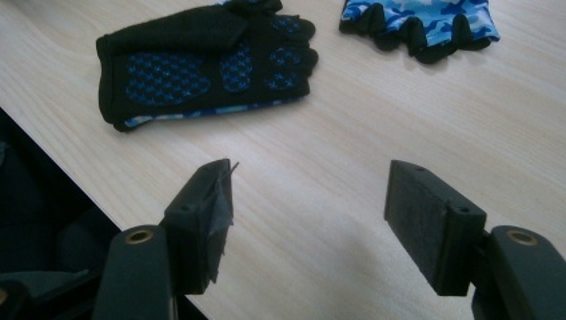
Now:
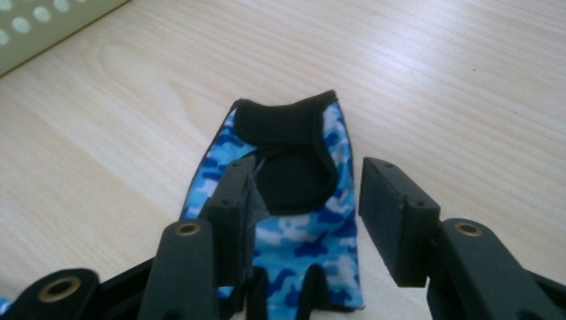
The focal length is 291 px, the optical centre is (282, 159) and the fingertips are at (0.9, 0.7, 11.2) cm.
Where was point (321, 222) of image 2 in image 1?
out of view
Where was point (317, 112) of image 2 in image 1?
out of view
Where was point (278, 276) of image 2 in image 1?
[430, 23]
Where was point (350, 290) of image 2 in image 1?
[489, 26]
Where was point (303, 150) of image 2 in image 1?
out of view
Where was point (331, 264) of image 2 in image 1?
[472, 15]
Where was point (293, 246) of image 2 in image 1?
[440, 5]
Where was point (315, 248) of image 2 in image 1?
[457, 9]
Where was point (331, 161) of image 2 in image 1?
out of view
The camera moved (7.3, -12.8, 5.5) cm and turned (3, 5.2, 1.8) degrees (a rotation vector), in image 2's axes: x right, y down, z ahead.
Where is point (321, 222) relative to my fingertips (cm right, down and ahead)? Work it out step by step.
Match in image 1: out of view, so can't triangulate
Estimated depth ≈ 13.7 cm
Right of the camera = (x - centre x) · depth / focal length = (321 - 282) · 13.7 / 291 = 1.8 cm
Down from the camera = (y - centre y) · depth / focal length = (222 - 159) · 13.7 / 291 = 3.0 cm
Offset = (right, down, depth) - fingertips = (1.8, 3.0, 13.7) - (0.9, 0.7, 11.2) = (0.9, 2.3, 2.5) cm
Is that point where the fingertips would close? no
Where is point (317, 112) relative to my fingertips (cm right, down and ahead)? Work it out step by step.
Match in image 1: out of view, so can't triangulate
Estimated depth ≈ 15.9 cm
Right of the camera = (x - centre x) · depth / focal length = (317 - 282) · 15.9 / 291 = 1.9 cm
Down from the camera = (y - centre y) · depth / focal length = (112 - 159) · 15.9 / 291 = -2.6 cm
Offset = (right, down, depth) - fingertips = (1.9, -2.6, 15.9) - (0.9, 0.7, 11.2) = (1.0, -3.3, 4.7) cm
Is that point where the fingertips would close? no
